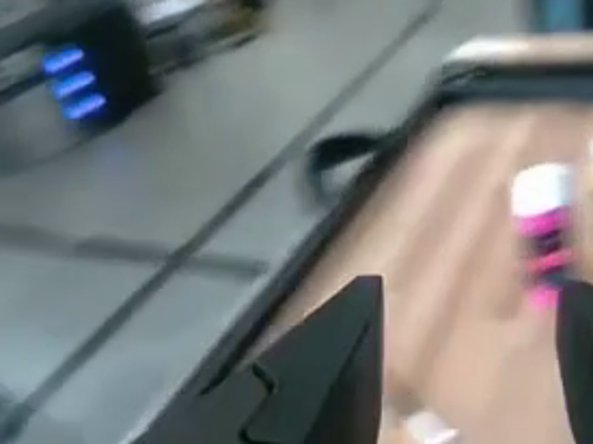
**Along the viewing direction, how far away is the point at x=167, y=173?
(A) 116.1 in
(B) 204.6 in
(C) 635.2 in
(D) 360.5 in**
A

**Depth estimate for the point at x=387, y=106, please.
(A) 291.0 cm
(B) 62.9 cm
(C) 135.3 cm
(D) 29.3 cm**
A

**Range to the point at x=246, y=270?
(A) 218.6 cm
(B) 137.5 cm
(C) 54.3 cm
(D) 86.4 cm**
A

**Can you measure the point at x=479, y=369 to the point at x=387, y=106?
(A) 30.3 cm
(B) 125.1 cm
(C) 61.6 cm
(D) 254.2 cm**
D

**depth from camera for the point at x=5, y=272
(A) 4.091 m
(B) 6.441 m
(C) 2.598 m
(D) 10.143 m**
C

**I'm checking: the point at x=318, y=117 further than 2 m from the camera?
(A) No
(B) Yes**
B

